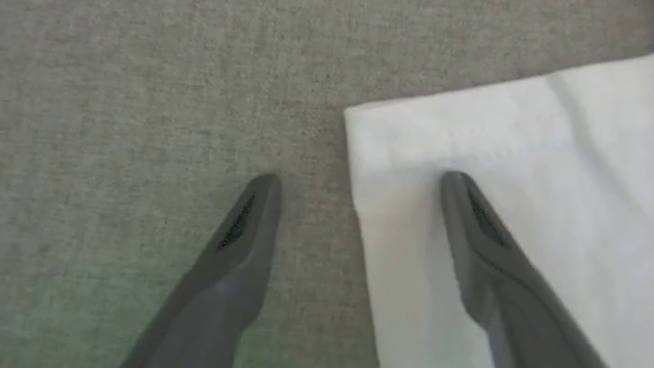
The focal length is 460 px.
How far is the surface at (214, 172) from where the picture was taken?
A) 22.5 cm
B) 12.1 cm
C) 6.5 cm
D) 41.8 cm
B
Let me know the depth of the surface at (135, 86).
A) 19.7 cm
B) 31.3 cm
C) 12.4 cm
C
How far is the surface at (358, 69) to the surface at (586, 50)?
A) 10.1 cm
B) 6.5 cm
B
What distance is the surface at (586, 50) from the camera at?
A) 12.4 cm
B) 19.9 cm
A
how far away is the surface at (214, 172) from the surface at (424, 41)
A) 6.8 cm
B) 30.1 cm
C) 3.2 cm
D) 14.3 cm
A
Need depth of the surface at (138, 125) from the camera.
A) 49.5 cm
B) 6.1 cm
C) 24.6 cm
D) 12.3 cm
D
